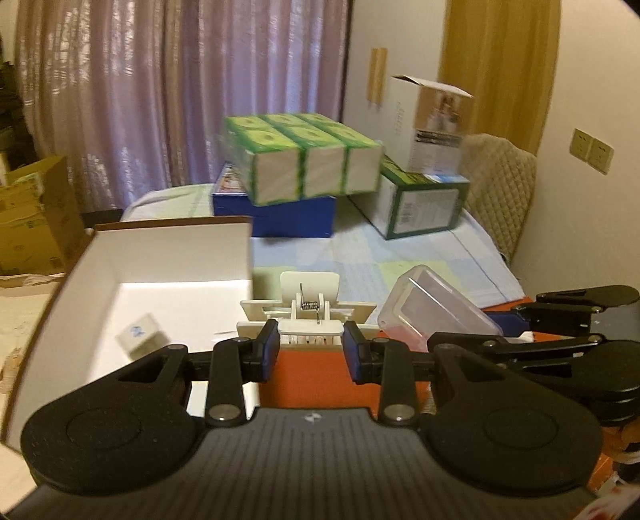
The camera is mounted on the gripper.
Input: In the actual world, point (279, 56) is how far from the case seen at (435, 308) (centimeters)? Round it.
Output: approx. 140 centimeters
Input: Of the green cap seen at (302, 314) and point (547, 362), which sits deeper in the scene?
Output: I'd need a view that shows the green cap, and this one doesn't.
